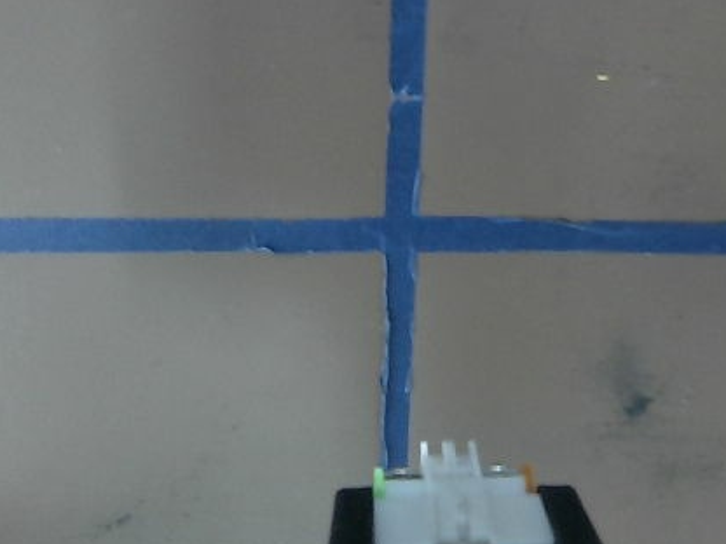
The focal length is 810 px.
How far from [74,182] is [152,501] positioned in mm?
100

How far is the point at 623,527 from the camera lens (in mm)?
270

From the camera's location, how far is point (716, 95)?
232mm

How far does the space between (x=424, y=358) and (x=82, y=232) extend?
106mm

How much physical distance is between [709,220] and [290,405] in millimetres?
140

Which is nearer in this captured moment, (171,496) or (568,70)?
(568,70)

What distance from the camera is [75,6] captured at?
0.21 meters

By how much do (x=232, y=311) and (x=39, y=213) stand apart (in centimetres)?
6.0

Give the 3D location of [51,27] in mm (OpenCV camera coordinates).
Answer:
(-82, -64, 213)

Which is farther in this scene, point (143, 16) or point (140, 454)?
point (140, 454)

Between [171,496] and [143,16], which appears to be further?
[171,496]

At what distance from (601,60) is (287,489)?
16.1cm

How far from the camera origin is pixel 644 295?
0.814 ft

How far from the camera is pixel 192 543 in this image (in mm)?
258

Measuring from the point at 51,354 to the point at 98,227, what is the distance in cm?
4.1

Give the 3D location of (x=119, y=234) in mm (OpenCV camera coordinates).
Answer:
(-68, -11, 230)

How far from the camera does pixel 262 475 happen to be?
10.00 inches

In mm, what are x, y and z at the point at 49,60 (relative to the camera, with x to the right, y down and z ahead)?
(-83, -56, 215)

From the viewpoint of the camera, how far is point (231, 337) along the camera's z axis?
0.790 ft

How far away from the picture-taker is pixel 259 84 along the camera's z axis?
221 mm

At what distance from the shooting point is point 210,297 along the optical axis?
23.7 cm
